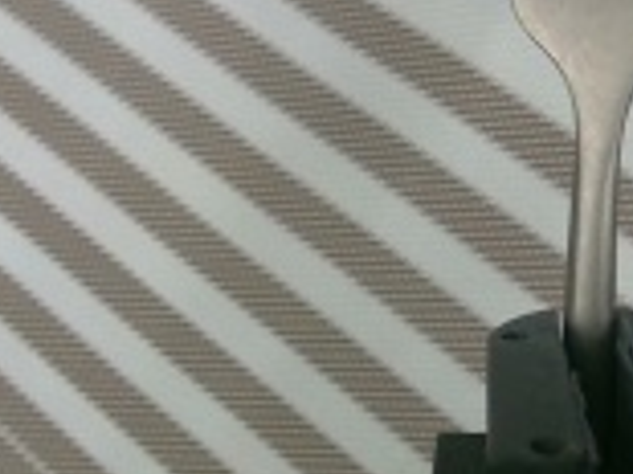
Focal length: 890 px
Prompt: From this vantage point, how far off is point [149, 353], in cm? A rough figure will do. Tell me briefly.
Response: 24 cm or so.

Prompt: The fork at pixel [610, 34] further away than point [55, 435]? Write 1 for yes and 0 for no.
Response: 0

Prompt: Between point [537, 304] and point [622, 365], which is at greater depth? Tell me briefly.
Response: Point [537, 304] is farther.

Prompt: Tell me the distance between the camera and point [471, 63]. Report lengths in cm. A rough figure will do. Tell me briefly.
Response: I'd estimate 21 cm.

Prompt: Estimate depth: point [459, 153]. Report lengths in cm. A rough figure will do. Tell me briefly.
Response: Roughly 21 cm from the viewpoint.

